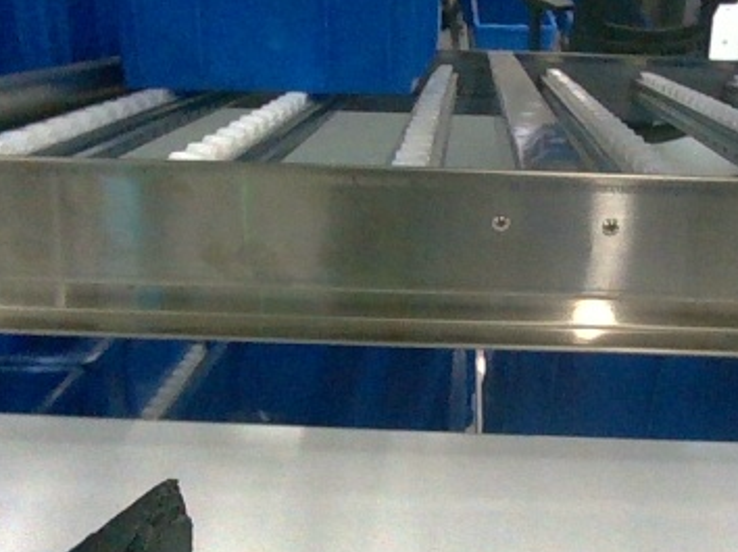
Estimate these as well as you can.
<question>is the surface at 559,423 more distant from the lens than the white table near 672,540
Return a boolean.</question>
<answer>true</answer>
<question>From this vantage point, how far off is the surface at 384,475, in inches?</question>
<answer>approximately 19.5 inches</answer>
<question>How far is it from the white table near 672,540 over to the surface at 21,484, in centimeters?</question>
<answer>approximately 37.3 centimeters</answer>
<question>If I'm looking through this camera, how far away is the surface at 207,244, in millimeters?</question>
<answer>approximately 462 millimeters</answer>
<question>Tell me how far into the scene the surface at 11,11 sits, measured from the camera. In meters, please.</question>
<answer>approximately 0.923 meters</answer>
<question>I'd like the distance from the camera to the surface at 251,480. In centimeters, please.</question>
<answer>approximately 49.7 centimeters</answer>
